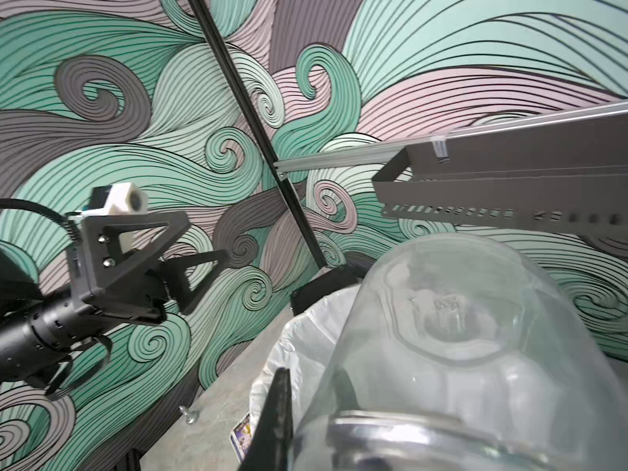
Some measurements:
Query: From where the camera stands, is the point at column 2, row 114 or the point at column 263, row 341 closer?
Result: the point at column 2, row 114
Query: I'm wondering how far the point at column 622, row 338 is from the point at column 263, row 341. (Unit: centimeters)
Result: 78.7 cm
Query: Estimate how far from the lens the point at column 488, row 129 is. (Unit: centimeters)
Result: 38.3 cm
